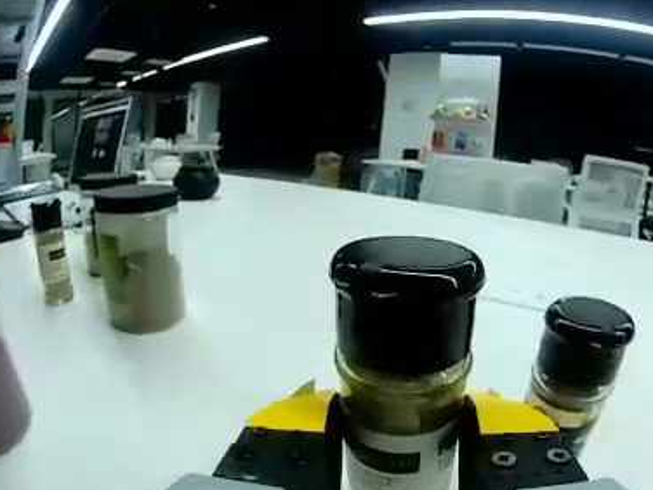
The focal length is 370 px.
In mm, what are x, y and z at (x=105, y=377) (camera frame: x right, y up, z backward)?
(-173, -101, -231)

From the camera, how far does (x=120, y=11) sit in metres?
3.371

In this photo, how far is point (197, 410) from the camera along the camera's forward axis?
215 mm

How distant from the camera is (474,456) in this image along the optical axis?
78 mm

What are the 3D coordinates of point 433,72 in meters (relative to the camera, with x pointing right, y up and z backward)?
(1.493, 2.548, -4.810)

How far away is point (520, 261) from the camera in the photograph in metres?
0.527

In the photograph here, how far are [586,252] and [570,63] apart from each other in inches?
183.86

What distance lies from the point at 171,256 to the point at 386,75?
5.522m

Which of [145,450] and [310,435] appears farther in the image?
[145,450]

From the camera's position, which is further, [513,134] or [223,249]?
[513,134]

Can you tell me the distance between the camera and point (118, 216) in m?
0.272

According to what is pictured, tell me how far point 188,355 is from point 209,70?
19.880 feet

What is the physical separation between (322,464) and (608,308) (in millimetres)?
130

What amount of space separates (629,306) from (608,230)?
6.164 feet

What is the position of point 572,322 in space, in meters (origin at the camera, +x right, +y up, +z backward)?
(0.090, -0.031, -0.113)

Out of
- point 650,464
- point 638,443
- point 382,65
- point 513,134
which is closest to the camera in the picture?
point 650,464

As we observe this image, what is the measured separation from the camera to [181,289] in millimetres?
325

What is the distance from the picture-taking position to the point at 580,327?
0.358 ft

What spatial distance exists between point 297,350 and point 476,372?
5.72 inches

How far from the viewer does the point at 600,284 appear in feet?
1.389

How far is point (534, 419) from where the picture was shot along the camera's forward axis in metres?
0.083

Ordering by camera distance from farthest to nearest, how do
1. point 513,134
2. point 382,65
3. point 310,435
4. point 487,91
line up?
point 382,65
point 513,134
point 487,91
point 310,435

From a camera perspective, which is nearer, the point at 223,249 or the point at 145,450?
the point at 145,450
